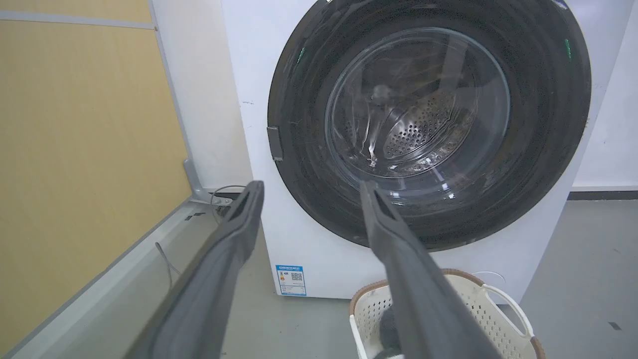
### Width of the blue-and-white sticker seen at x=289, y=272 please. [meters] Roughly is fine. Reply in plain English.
The blue-and-white sticker seen at x=289, y=272 is roughly 0.07 m across.

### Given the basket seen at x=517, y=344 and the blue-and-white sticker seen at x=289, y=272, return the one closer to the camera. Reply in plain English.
Measured from the camera, the closer of the basket seen at x=517, y=344 and the blue-and-white sticker seen at x=289, y=272 is the basket.

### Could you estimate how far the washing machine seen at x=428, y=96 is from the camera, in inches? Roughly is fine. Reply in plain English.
Along the camera's viewing axis, the washing machine seen at x=428, y=96 is 17 in out.

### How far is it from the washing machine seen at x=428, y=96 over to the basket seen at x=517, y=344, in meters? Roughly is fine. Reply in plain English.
Between the washing machine seen at x=428, y=96 and the basket seen at x=517, y=344, the distance is 0.47 m.

